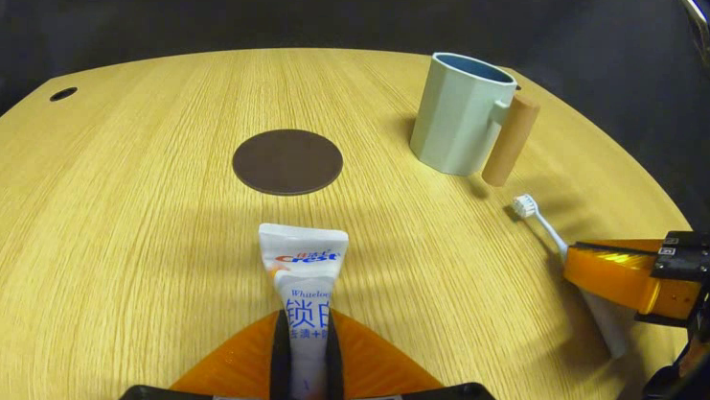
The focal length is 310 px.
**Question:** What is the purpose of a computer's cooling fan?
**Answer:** A cooling fan moves air through the computer to carry heat away from its components.

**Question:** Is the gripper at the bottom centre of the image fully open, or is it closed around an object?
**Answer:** Closed around an object.

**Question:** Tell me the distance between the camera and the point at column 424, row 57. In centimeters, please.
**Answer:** 54.5 cm

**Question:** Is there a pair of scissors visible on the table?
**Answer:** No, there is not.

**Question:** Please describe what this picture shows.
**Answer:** The picture shows a gripper with orange fingers holding a tube of Crest toothpaste above a wooden table, on which there are a dark round disc, a pale green mug with a brown handle, and a white toothbrush near a second orange gripper.

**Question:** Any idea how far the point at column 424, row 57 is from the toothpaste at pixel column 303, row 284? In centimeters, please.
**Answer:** 57.7 cm

